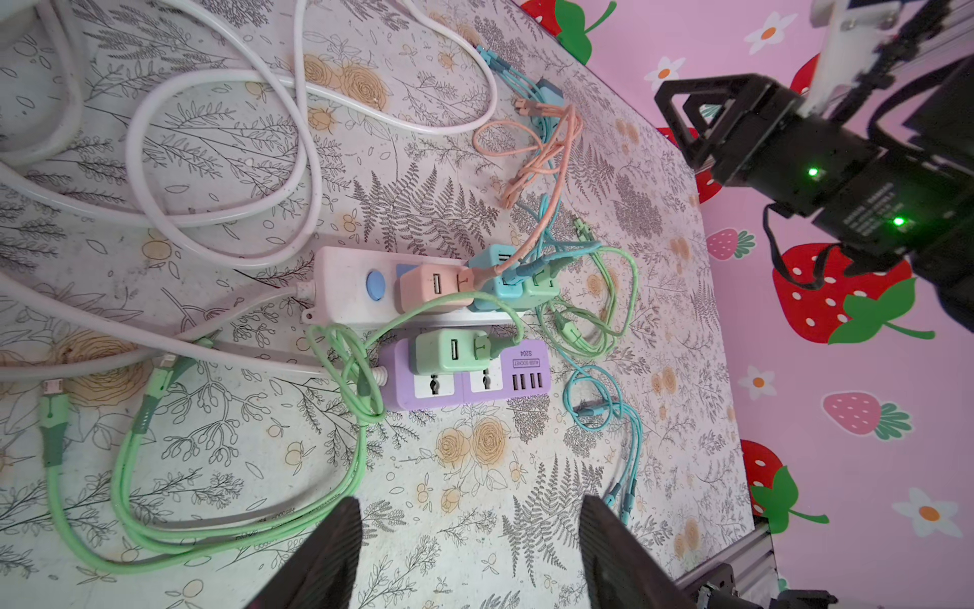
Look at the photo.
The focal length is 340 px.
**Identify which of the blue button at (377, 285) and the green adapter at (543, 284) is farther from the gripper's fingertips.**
The green adapter.

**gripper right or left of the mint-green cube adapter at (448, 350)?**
Right.

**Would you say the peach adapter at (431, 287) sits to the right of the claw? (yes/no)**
No.

